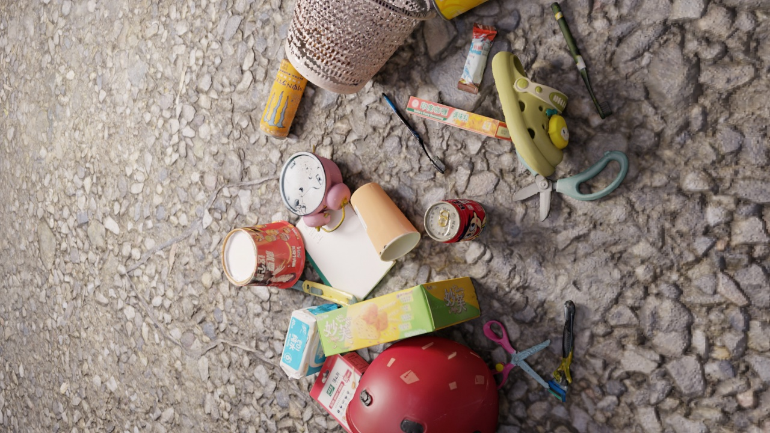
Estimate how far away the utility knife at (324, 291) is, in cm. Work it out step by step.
Edges: (296, 281), (356, 302)
Physical size across the view ≈ 12.1 cm
Size in the image = √((356 - 296)² + (302 - 281)²) = 64 px
Focal length ≈ 550 px
Distance from the camera = focal length × physical size / size in the image = 550 × 12.1 / 64 = 104.0 cm
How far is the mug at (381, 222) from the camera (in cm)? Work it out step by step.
Edges: (355, 190), (406, 254)
Physical size across the view ≈ 13.8 cm
Size in the image = √((406 - 355)² + (254 - 190)²) = 82 px
Distance from the camera = focal length × physical size / size in the image = 550 × 13.8 / 82 = 92.6 cm
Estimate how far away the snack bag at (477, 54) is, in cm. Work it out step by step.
Edges: (486, 25), (468, 92)
Physical size across the view ≈ 10.7 cm
Size in the image = √((486 - 468)² + (92 - 25)²) = 69 px
Distance from the camera = focal length × physical size / size in the image = 550 × 10.7 / 69 = 85.3 cm
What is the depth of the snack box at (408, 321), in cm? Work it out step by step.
Edges: (319, 334), (476, 294)
Physical size across the view ≈ 25.6 cm
Size in the image = √((476 - 319)² + (334 - 294)²) = 162 px
Distance from the camera = focal length × physical size / size in the image = 550 × 25.6 / 162 = 86.9 cm
